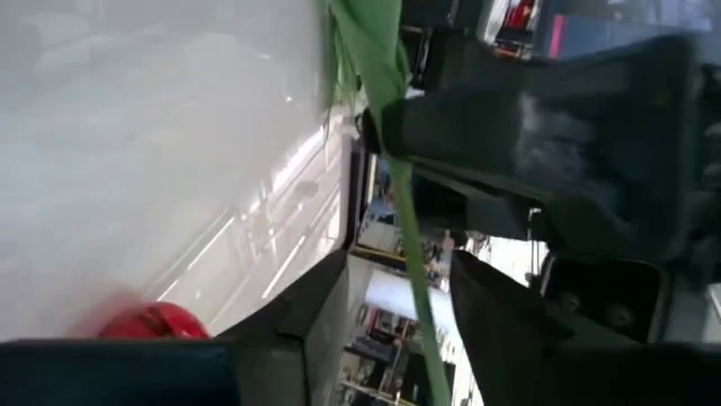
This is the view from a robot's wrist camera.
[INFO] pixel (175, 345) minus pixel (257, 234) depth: -0.33m
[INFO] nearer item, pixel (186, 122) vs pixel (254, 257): pixel (186, 122)
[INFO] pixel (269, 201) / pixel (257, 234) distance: 0.04m
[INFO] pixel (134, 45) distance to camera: 0.18m
